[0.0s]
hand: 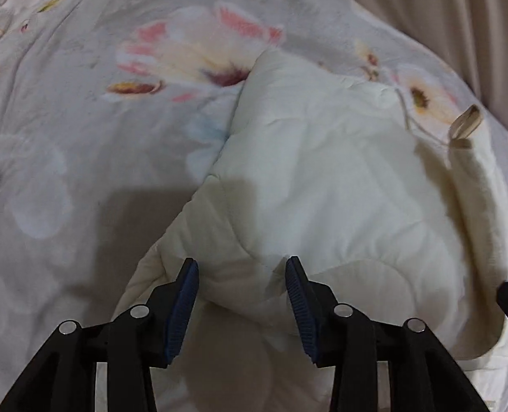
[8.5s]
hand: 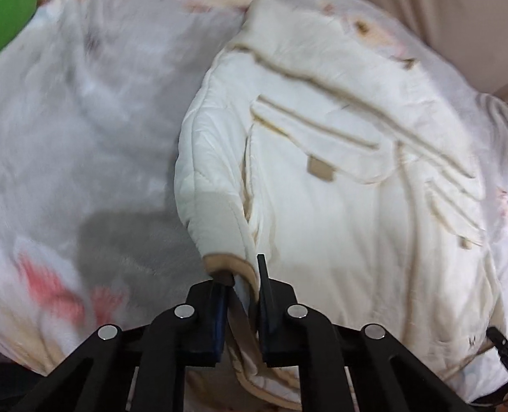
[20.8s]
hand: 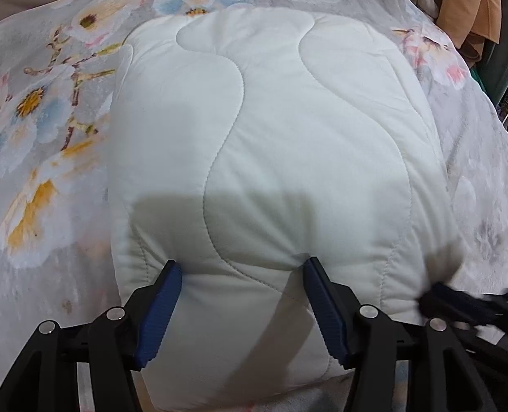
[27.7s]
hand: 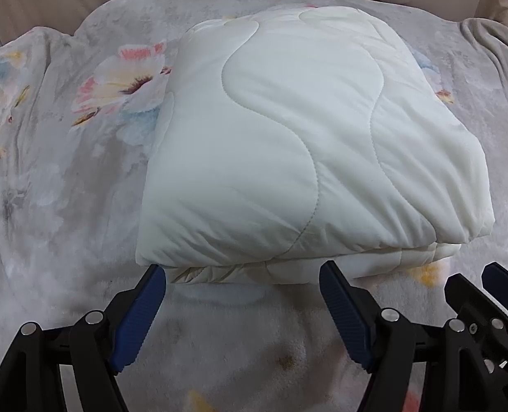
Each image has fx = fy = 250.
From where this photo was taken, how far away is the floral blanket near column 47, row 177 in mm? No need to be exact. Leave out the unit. 255
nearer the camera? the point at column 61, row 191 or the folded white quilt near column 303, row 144 folded white quilt near column 303, row 144
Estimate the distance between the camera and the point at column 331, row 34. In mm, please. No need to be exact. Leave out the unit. 155
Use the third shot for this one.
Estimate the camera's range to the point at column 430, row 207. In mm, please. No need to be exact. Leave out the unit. 114
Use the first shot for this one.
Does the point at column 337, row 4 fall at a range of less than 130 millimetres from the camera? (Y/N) N
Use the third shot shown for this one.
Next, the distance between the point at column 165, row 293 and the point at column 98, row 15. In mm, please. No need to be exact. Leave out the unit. 503
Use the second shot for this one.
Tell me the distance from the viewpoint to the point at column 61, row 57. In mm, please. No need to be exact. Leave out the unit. 202
